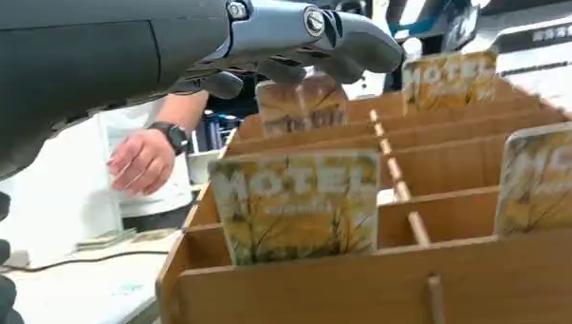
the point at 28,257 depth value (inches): 22
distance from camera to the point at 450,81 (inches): 10
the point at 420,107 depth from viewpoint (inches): 10
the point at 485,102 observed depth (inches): 10
